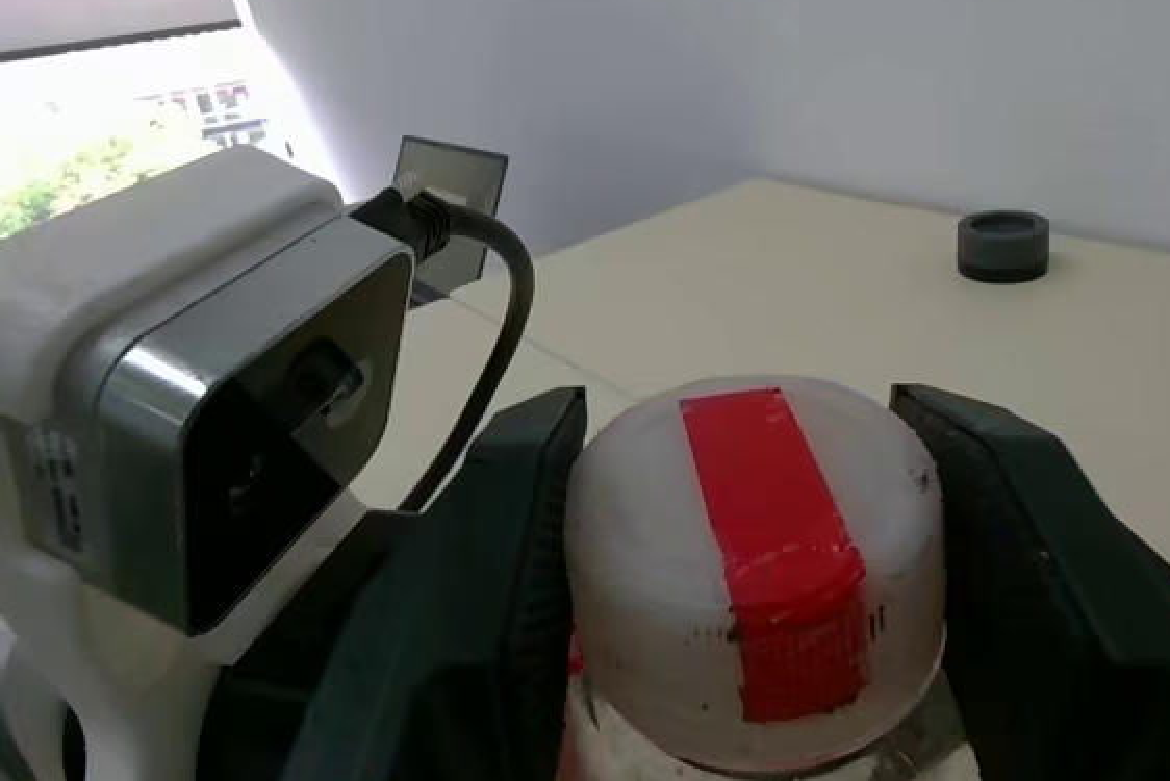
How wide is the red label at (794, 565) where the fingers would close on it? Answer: Around 11 millimeters across.
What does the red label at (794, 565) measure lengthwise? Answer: Somewhere around 32 millimeters.
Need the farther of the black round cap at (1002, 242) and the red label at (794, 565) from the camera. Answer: The black round cap is further away.
